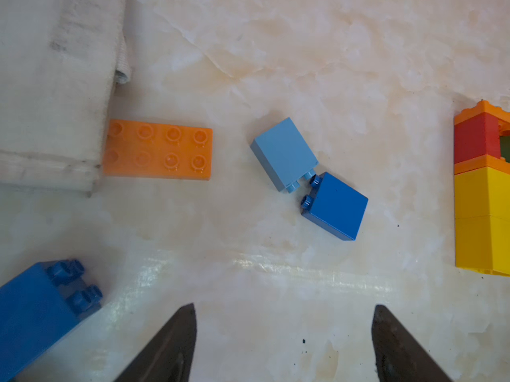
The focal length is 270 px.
If a divider were set up midway between the light blue brick at x=283, y=152 and the larger blue brick at x=10, y=329, which compartment would the larger blue brick at x=10, y=329 end up in, from the camera's view: left or right?
=> left
If a text caption were centered exactly between the larger blue brick at x=10, y=329 and the light blue brick at x=283, y=152, on which side of the caption would the light blue brick at x=283, y=152 be: left or right?
=> right
